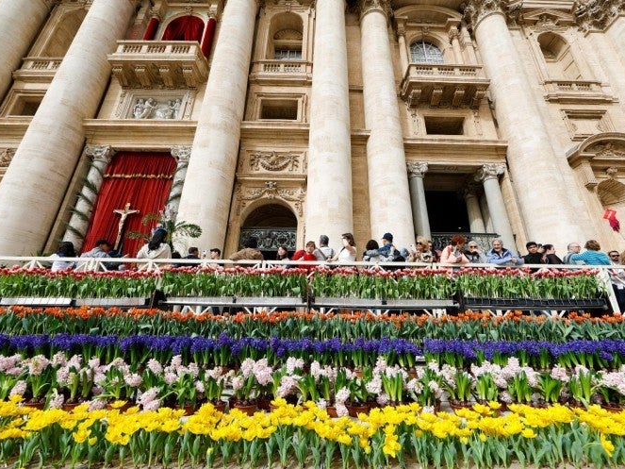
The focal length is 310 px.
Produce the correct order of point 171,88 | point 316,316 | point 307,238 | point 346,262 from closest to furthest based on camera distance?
point 316,316 < point 346,262 < point 307,238 < point 171,88

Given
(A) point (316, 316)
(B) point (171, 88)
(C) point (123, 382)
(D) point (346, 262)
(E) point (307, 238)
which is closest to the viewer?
(C) point (123, 382)

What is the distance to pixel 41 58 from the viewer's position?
15155 millimetres

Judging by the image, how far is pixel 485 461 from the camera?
6.03 feet

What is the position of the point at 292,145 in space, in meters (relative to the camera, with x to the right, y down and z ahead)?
(-0.81, -3.81, 13.25)

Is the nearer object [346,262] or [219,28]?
[346,262]

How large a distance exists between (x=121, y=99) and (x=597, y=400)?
1775cm

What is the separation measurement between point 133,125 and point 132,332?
12.5 meters

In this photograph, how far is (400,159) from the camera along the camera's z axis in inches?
471

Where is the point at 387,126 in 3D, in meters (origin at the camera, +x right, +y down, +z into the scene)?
(3.14, -4.43, 12.49)

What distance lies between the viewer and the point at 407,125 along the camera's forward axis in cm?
1401

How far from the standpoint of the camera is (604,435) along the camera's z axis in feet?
5.87

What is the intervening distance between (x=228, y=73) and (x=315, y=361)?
43.5 ft

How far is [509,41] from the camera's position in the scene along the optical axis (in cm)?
1412

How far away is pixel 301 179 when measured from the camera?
12467 mm

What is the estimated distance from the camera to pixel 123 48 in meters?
14.2

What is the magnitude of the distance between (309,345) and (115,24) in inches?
738

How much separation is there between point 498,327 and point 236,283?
159 inches

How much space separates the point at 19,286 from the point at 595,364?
27.7ft

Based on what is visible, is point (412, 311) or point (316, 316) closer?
point (316, 316)

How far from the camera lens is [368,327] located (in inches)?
141

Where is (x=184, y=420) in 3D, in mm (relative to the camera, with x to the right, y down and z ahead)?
(-1000, 1460, 2464)
